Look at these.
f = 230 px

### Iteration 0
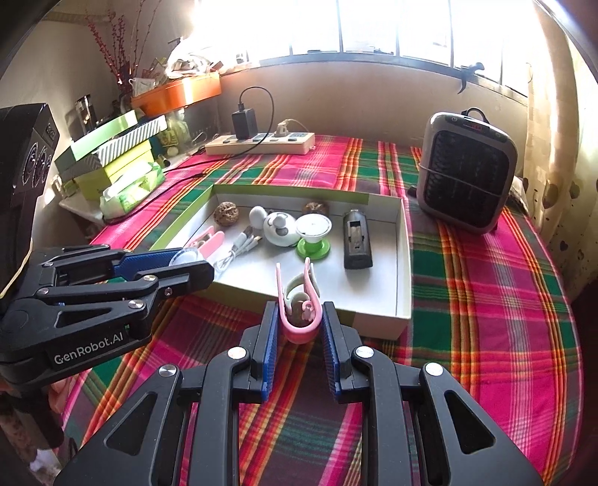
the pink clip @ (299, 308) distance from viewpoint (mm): 117
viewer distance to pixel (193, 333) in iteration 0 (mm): 175

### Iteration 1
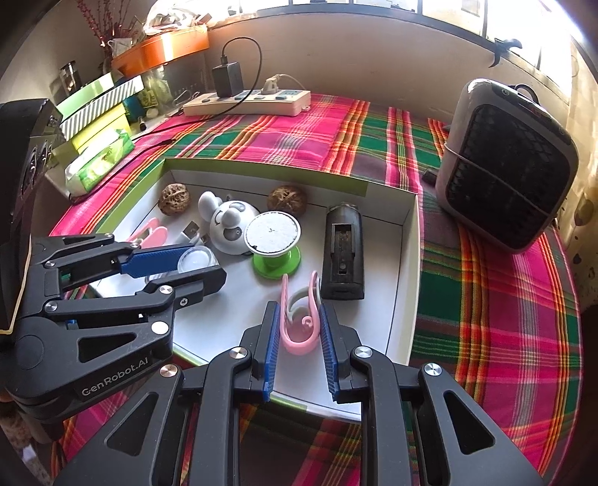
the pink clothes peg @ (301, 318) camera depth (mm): 120
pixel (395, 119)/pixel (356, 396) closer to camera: pixel (356, 396)
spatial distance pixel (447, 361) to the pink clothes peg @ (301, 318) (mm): 100
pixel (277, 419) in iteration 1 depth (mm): 102
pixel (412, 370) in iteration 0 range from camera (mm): 69
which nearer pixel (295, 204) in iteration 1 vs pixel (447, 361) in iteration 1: pixel (447, 361) in iteration 1
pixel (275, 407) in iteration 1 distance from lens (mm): 106
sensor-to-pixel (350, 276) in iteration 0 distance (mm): 204
